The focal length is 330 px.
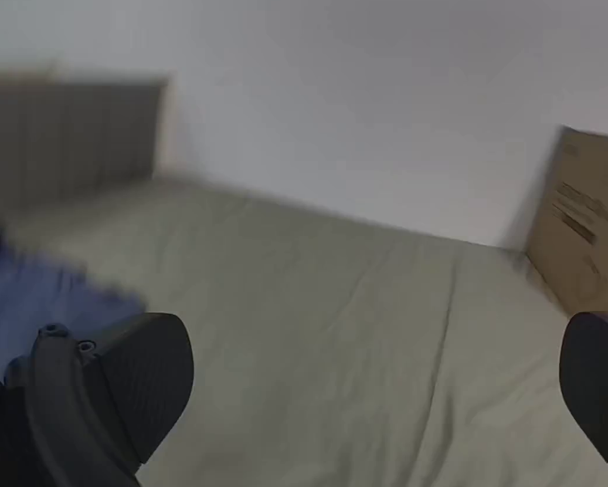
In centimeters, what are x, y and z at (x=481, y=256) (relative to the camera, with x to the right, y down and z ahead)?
(53.6, 5.9, 93.1)

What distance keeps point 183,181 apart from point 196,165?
96mm

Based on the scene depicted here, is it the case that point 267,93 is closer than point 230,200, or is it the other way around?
point 267,93

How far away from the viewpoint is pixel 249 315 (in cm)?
65.8

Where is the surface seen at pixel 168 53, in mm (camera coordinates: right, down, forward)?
(-588, -716, 1143)

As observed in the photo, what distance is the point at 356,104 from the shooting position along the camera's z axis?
102.3 centimetres

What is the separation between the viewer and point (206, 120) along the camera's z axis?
1.202 metres

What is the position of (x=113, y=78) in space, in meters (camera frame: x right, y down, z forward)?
(-0.912, -0.670, 1.259)

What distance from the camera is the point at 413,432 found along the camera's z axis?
0.414 meters

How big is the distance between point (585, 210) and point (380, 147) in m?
0.688

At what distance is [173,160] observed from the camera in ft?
4.300

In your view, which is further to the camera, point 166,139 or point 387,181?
point 166,139

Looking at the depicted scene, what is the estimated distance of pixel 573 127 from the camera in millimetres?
825

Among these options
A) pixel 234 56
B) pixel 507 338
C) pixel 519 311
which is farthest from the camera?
pixel 234 56

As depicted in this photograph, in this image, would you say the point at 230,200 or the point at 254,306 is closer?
the point at 254,306

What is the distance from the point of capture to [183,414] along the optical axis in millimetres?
436

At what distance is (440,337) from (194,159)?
109.8 cm

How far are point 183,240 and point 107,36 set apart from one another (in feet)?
3.655

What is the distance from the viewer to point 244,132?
3.856 feet

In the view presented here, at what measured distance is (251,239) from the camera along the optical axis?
97.7cm

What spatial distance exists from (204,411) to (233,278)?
36.5 cm

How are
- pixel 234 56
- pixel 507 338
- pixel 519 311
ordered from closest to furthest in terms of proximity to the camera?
1. pixel 507 338
2. pixel 519 311
3. pixel 234 56

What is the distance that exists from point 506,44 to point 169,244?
1204mm
